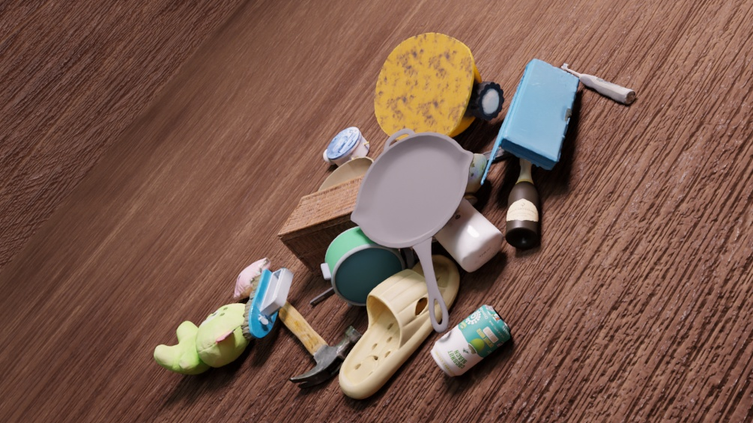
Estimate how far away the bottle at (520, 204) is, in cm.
103.8
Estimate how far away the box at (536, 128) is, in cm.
110.1
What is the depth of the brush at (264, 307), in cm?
123.2
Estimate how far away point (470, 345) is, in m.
0.886
